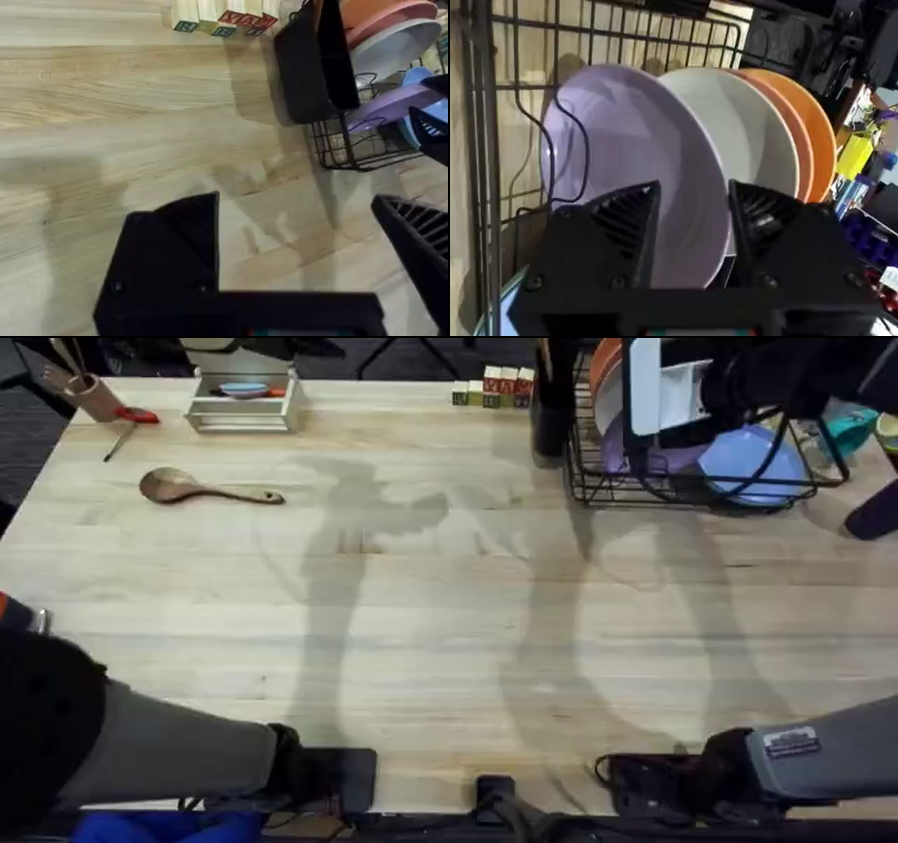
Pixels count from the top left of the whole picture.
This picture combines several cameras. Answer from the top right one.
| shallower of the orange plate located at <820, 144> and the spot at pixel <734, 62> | The orange plate located at <820, 144>. |
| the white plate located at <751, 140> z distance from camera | 0.292 meters. |
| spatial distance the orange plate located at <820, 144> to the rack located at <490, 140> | 0.274 meters. |
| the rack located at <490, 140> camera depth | 0.161 meters. |
